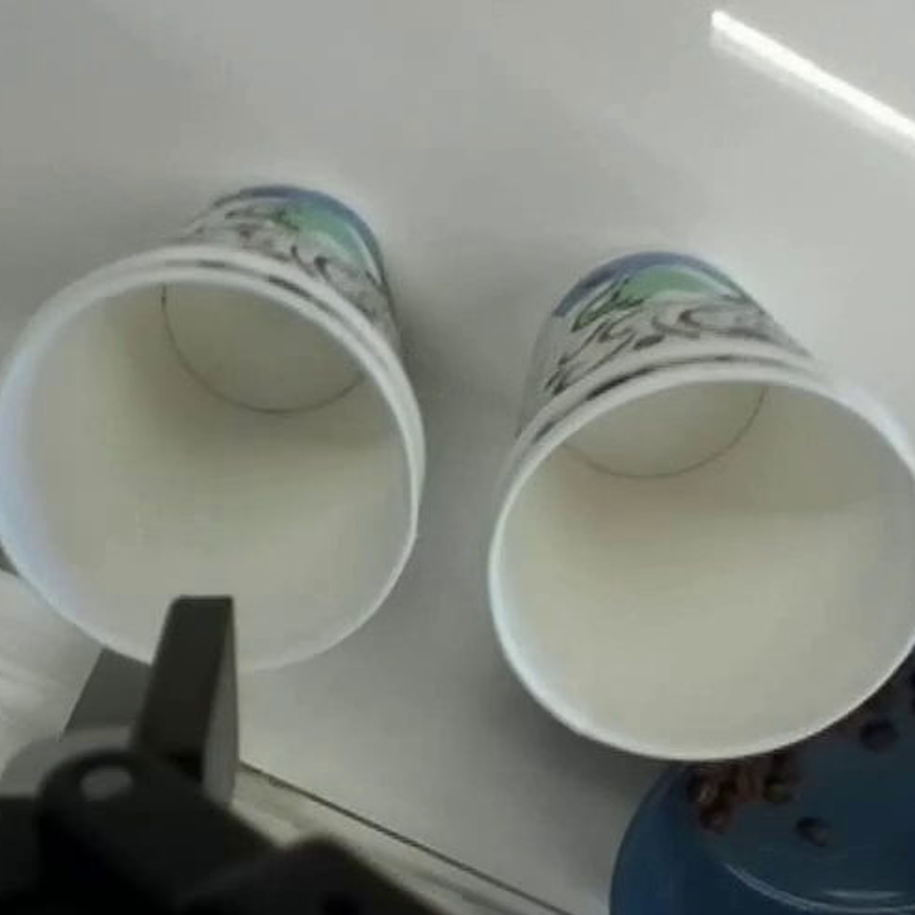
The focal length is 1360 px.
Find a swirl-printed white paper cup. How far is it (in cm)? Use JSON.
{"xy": [719, 537], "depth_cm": 34.6}
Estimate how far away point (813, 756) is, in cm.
41.9
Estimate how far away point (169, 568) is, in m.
0.322
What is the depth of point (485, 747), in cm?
43.8
